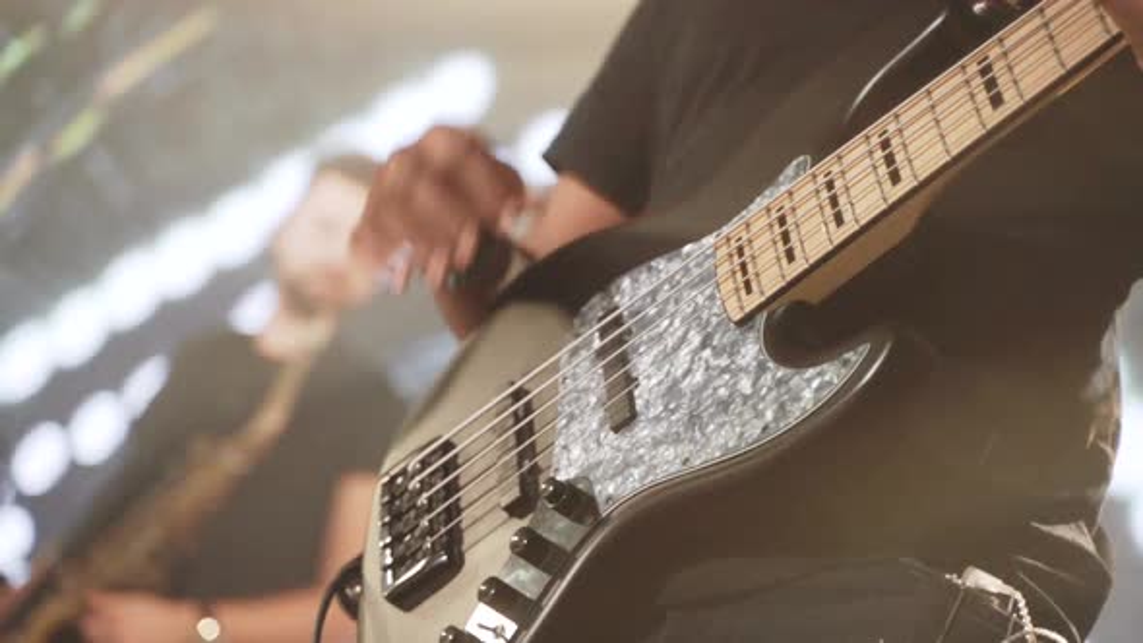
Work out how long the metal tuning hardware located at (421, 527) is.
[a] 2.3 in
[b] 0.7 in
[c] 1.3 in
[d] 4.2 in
[d] 4.2 in

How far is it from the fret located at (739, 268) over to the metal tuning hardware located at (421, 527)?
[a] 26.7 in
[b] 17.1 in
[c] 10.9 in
[c] 10.9 in

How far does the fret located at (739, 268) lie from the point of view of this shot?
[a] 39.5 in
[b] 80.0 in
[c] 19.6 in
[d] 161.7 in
[a] 39.5 in

